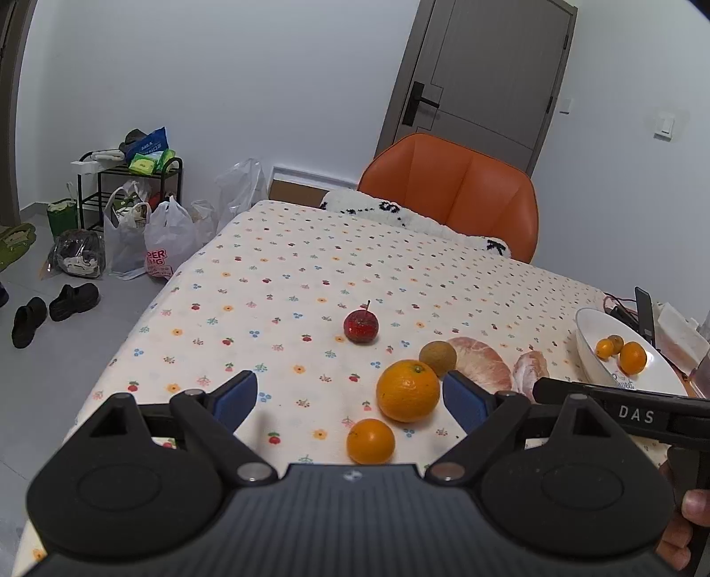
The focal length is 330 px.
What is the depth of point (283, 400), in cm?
18.6
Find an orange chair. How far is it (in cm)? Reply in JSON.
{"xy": [453, 191], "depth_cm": 82.7}
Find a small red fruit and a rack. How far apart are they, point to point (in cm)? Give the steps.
Small red fruit: at (360, 325), depth ≈ 24.4 cm
Rack: at (137, 171), depth ≈ 129.1 cm
Offset across the image ≈ 124.8 cm
Depth offset = 129.1 − 24.4 = 104.7 cm
Distance = √(offset across the image² + depth offset²) = √(124.8² + 104.7²) = 162.9 cm
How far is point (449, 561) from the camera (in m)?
0.036
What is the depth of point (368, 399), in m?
0.204
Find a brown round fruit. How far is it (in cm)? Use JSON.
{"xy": [438, 357], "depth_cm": 23.1}
